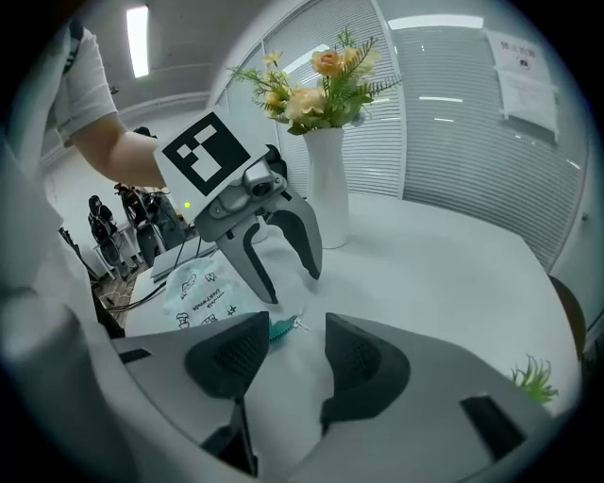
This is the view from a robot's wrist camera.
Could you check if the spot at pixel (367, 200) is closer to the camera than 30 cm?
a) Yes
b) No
b) No
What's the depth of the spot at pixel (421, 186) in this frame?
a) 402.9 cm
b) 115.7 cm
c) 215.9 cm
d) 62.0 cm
d) 62.0 cm
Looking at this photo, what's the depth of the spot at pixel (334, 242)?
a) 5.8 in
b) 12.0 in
b) 12.0 in
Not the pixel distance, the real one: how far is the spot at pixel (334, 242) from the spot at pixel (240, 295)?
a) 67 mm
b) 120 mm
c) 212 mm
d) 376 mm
c) 212 mm
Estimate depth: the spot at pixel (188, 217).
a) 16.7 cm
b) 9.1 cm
b) 9.1 cm
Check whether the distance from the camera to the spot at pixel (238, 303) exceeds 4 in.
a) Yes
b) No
a) Yes
